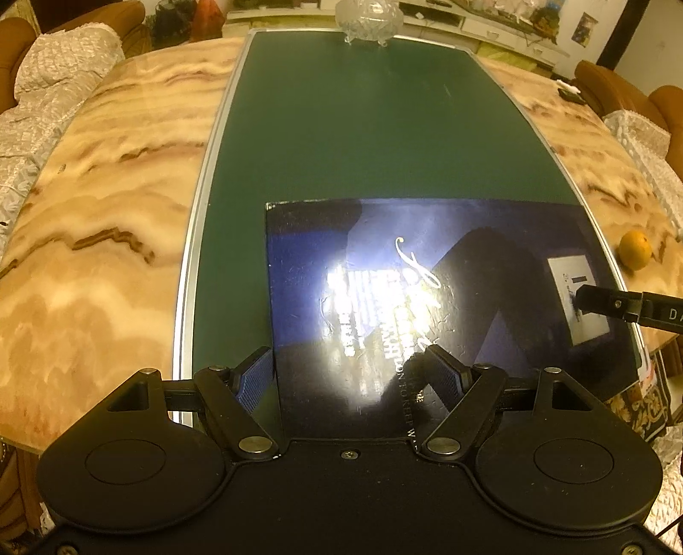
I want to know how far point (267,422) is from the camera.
0.214 m.
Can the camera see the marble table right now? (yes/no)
Yes.
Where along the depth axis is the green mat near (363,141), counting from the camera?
0.400 m.
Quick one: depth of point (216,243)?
0.301 m.
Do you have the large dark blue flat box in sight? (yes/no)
Yes.
